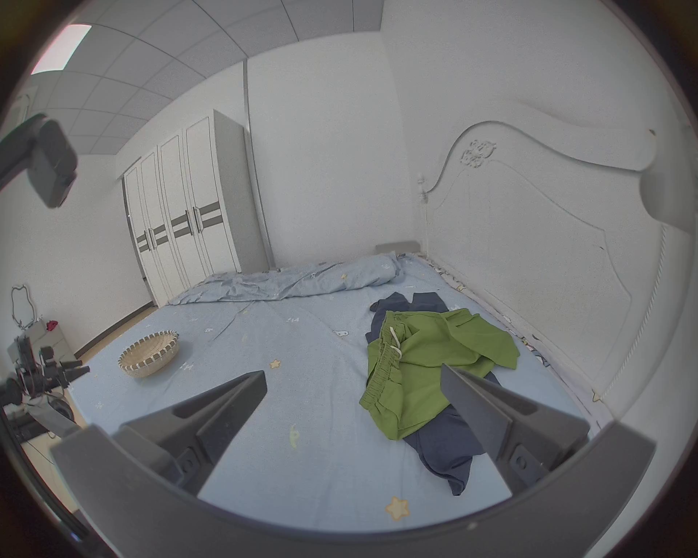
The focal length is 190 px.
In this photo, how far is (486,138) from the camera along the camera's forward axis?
42.4cm

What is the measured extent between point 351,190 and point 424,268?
1.142 metres

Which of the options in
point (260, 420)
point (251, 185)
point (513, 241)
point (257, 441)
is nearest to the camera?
point (257, 441)

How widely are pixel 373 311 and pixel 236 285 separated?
878 millimetres

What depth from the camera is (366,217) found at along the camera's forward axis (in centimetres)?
181.4

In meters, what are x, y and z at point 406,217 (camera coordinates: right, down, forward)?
(0.586, -0.621, 1.794)

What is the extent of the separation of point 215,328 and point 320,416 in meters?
0.651

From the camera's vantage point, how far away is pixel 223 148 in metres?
1.247

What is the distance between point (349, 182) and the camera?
1709 mm

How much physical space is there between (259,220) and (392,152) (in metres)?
1.526

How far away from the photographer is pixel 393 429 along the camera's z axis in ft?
0.834

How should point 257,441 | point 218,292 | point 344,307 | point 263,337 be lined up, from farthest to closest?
point 218,292 > point 344,307 > point 263,337 > point 257,441

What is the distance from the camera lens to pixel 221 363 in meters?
0.503

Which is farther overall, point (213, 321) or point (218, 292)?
point (218, 292)

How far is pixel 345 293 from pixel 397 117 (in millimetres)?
1791

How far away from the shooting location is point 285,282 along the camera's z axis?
1.007 metres

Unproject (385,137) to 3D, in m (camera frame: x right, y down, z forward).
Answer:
(0.359, -1.365, 1.532)

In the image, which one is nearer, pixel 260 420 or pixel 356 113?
pixel 260 420

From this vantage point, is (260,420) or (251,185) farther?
(251,185)

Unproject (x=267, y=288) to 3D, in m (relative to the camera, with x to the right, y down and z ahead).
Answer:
(-0.445, 0.049, 0.988)

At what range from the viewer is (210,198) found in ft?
4.303

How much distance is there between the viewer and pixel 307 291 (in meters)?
0.934

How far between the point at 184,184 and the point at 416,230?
7.493 feet
